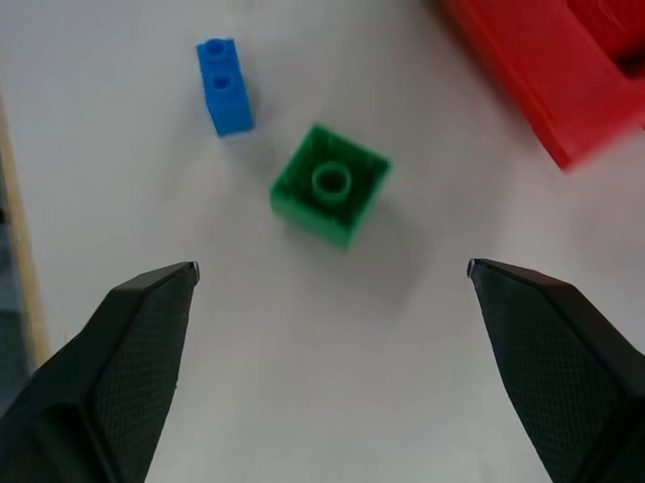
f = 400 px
What distance separates the square green block at (x=330, y=185) from the camera? No need to be exact.
Answer: roughly 0.14 m
What's the range from the camera to the surface at (x=290, y=99)? No need to be exact.
Answer: roughly 0.17 m
If you stretched a string from the square green block at (x=330, y=185) straight to the surface at (x=290, y=99), how long would it be? No need to be exact.
Answer: roughly 0.05 m
Depth estimate for the surface at (x=140, y=238), please. No need to be exact.
Answer: roughly 0.15 m
Please report the distance between the lens and the surface at (x=223, y=35). No need to be exact.
Answer: roughly 0.18 m
